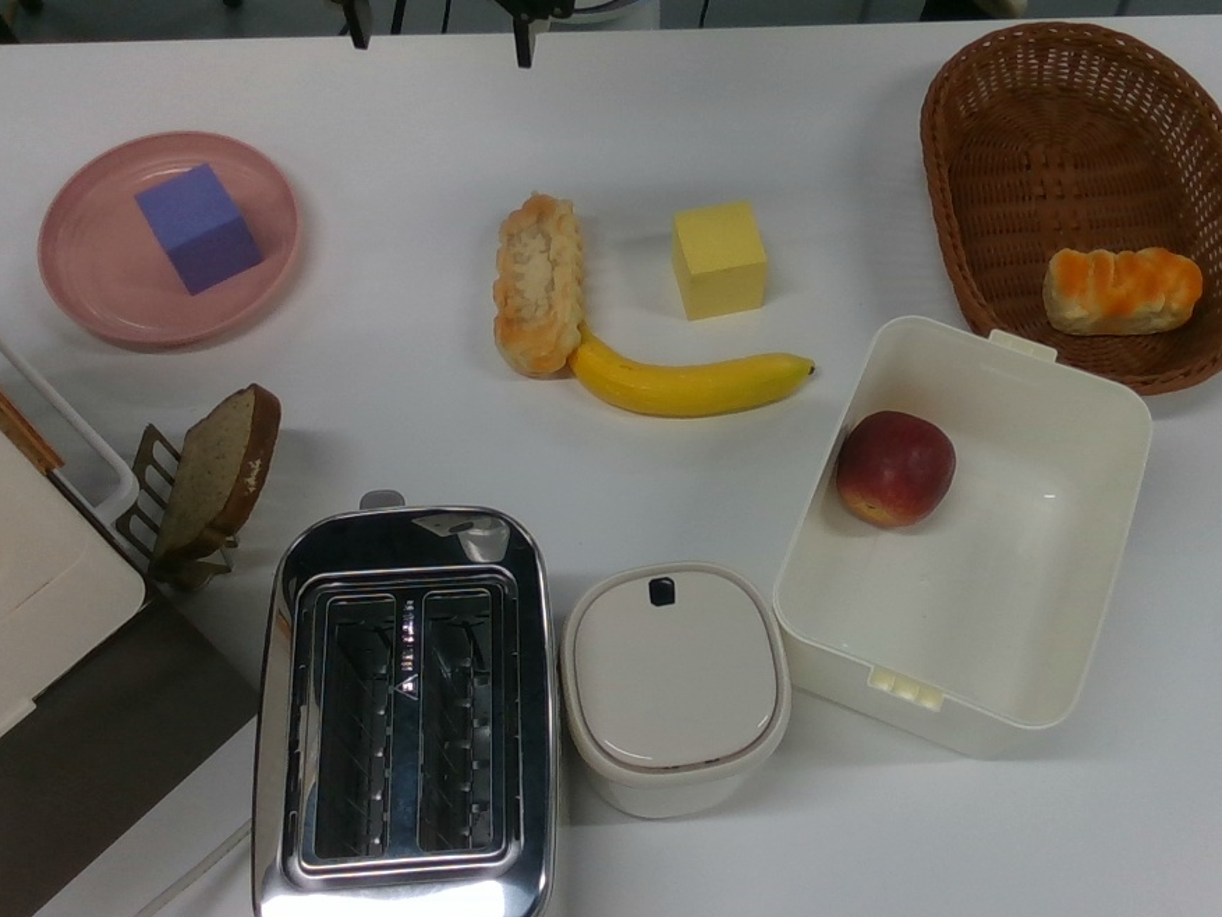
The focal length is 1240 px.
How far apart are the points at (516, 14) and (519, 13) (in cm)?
0.2
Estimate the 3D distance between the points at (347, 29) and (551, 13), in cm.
12.2
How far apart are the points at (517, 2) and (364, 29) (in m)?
0.102
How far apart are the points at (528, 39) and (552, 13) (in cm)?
3.5
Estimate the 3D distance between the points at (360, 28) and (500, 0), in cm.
9.0
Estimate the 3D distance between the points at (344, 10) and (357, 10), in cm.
0.9
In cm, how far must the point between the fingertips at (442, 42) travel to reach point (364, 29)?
4.3
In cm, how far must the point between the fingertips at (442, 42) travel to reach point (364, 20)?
4.4
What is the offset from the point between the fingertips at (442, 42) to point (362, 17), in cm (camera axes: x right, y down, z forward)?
-4.1, -0.8, -1.5
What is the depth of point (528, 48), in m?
0.687
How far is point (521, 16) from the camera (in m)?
0.656
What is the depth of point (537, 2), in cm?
65.3
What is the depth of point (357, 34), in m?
0.685
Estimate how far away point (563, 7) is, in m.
0.648
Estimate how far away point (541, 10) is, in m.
0.658
